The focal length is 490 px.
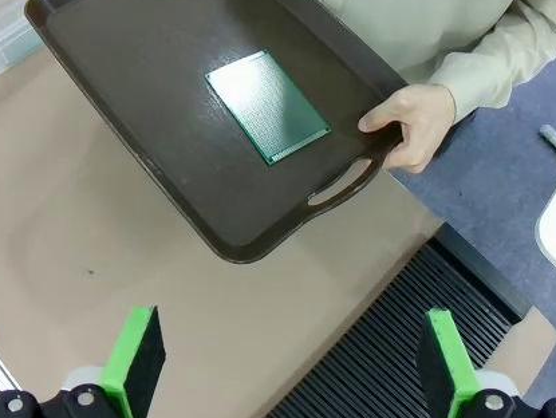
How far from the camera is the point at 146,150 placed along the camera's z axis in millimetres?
495

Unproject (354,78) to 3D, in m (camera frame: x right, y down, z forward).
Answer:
(0.097, -0.164, 0.587)

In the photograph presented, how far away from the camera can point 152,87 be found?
0.522 metres

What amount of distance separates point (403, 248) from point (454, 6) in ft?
1.119

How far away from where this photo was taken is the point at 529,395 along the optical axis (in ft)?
4.743

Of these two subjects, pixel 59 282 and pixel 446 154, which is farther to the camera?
pixel 446 154

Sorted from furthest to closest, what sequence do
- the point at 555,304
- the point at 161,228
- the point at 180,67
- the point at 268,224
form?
the point at 555,304
the point at 161,228
the point at 180,67
the point at 268,224

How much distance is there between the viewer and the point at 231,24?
577 mm

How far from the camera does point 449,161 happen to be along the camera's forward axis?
68.19 inches

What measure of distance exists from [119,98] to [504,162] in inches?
64.64

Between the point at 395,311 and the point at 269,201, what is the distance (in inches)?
9.98

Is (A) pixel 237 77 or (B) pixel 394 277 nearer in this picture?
(A) pixel 237 77

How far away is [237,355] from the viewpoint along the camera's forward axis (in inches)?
23.85

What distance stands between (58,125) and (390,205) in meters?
0.524

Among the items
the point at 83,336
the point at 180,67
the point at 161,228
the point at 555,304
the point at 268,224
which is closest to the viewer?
the point at 268,224

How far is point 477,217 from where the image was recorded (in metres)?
1.662

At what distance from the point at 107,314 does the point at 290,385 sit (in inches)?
10.15

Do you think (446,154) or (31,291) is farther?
(446,154)

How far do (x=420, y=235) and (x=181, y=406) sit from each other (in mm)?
410

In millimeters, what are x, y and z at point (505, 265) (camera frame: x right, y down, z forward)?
(823, 213, 1604)

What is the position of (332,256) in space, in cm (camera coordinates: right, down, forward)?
(7.6, 6.6, 66.2)

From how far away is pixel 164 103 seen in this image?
1.701 ft

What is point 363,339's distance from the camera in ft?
1.994
